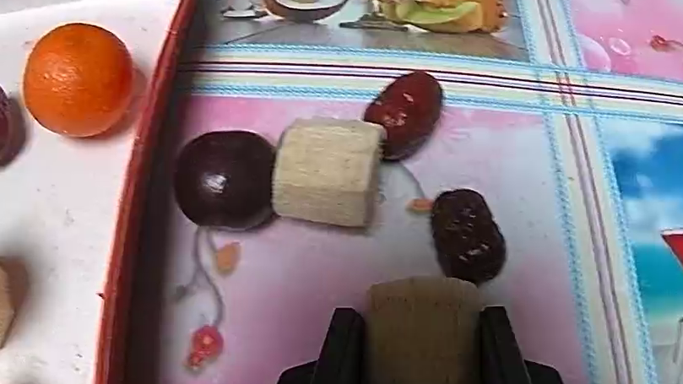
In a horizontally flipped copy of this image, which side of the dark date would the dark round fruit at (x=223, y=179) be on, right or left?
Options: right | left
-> right
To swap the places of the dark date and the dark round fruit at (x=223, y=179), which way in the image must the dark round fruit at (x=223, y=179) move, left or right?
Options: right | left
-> right
